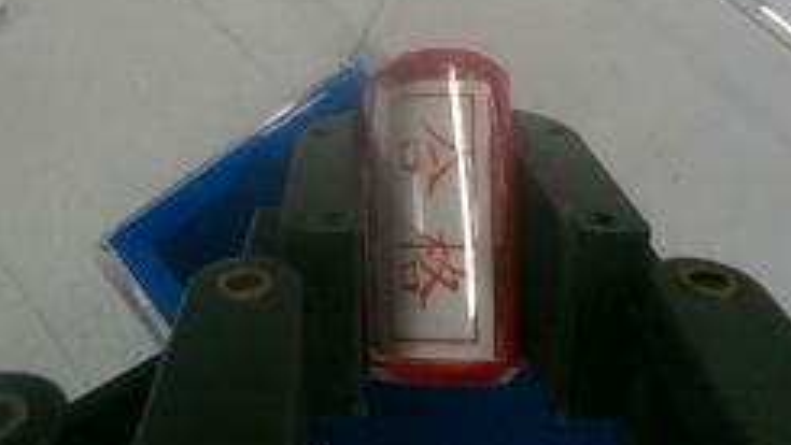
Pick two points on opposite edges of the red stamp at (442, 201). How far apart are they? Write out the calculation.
Real size ≈ 4.2 cm
Edges: (442, 49), (442, 382)
Size in pixels = 382 − 49 = 333 px
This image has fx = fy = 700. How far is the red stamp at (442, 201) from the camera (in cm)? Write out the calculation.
Depth = focal length × real size ÷ size in pixels = 700 × 4.2 ÷ 333 = 8.8 cm
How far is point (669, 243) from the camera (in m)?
0.201
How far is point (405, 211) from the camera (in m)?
0.089
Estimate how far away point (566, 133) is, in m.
0.097
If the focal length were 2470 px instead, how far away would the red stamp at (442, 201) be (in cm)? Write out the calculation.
Depth = focal length × real size ÷ size in pixels = 2470 × 4.2 ÷ 333 = 31.2 cm
